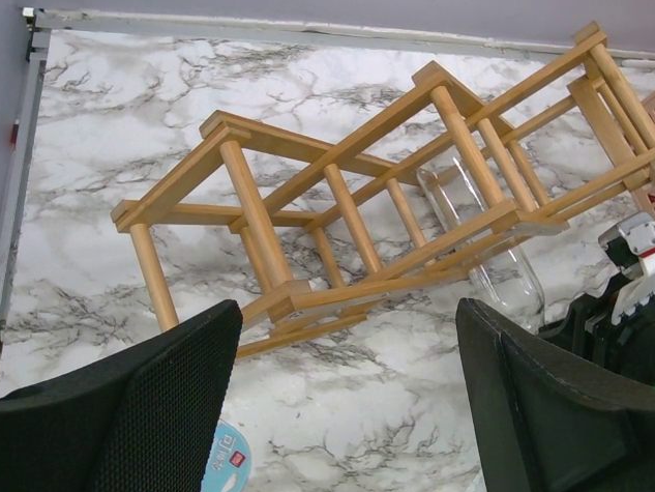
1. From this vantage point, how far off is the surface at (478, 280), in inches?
approx. 20.2 inches
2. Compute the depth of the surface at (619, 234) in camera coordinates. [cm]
approx. 30.9 centimetres
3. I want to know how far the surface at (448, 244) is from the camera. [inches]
approx. 11.8 inches
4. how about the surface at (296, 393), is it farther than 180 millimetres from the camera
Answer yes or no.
yes
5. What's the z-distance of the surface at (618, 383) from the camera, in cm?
approx. 7.5 centimetres
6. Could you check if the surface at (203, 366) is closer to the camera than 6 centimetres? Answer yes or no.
no
